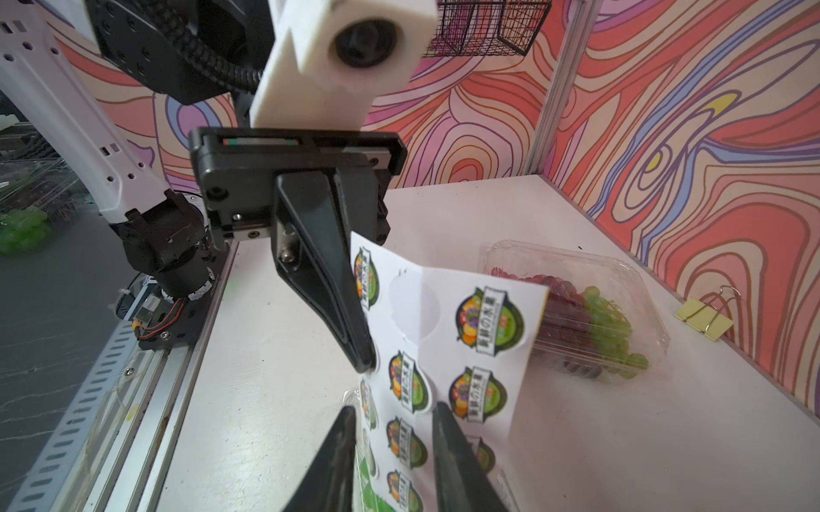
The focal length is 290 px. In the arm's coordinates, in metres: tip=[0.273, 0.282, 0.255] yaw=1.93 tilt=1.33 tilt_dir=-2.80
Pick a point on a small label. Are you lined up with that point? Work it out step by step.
Small label: pixel (479, 381)
Going straight down, the gripper lands at: (396, 434)
Offset right in the picture ≈ 0.022 m
Offset up in the picture ≈ 0.002 m
Picture right, in the arm's axes = (cos(yaw), sin(yaw)) = (cos(1.93), sin(1.93)) = (-0.352, 0.936)
Picture up, in the arm's axes = (-sin(yaw), cos(yaw)) = (-0.936, -0.352)
Move = offset right × picture right + offset up × picture up = 0.022 × (-0.352, 0.936) + 0.002 × (-0.936, -0.352) = (-0.010, 0.020) m
New position = tip + move = (0.273, 0.282) + (-0.010, 0.020) = (0.263, 0.302) m
Length of the move = √((-0.010)² + 0.020²) = 0.022 m
Lined up (within 0.02 m)? 0.022 ≥ 0.02, so no
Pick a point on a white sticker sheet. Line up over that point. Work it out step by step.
White sticker sheet: pixel (454, 324)
Going straight down, the gripper lands at: (396, 434)
Offset right in the picture ≈ 0.014 m
Offset up in the picture ≈ 0.011 m
Picture right, in the arm's axes = (cos(yaw), sin(yaw)) = (cos(1.93), sin(1.93)) = (-0.352, 0.936)
Picture up, in the arm's axes = (-sin(yaw), cos(yaw)) = (-0.936, -0.352)
Move = offset right × picture right + offset up × picture up = 0.014 × (-0.352, 0.936) + 0.011 × (-0.936, -0.352) = (-0.015, 0.009) m
New position = tip + move = (0.273, 0.282) + (-0.015, 0.009) = (0.258, 0.291) m
Length of the move = √((-0.015)² + 0.009²) = 0.017 m
Lined up already (within 0.02 m)? 0.017 < 0.02, so yes
